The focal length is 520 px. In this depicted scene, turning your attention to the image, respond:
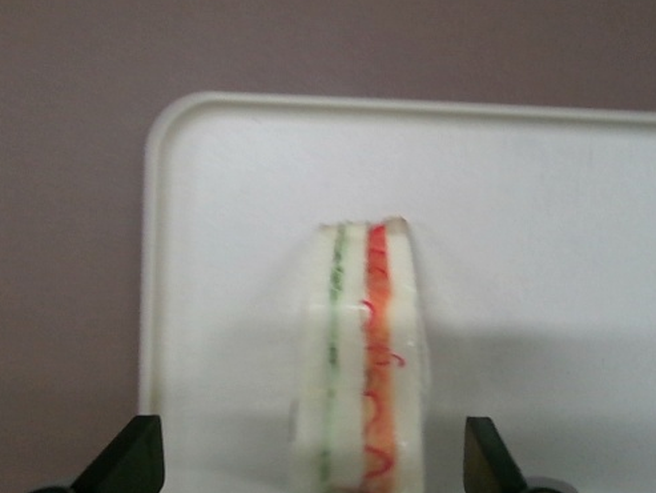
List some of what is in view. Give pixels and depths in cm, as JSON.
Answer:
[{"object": "sandwich", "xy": [361, 372], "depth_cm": 19.5}, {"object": "tray", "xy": [592, 224], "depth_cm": 26.4}]

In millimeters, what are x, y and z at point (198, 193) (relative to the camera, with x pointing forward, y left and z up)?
(278, 68, 28)

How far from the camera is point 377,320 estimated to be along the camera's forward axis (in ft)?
0.672

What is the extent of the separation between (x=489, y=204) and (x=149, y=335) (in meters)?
0.193

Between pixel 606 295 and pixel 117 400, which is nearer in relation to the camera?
pixel 606 295

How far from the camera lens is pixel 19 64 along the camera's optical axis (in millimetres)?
287

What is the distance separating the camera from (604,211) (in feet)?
0.863

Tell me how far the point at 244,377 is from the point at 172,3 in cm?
20.3

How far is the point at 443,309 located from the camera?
0.885 feet

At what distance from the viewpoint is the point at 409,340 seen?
202 millimetres

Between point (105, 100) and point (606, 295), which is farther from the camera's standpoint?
point (105, 100)

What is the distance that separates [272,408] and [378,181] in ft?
0.438

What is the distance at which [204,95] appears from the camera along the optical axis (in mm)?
275

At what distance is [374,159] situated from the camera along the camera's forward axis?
27.1 cm

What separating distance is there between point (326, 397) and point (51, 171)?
0.202 m

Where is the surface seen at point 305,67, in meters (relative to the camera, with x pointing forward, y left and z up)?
(0.276, 0.012, 0.095)

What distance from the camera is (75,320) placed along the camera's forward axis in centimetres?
28.8
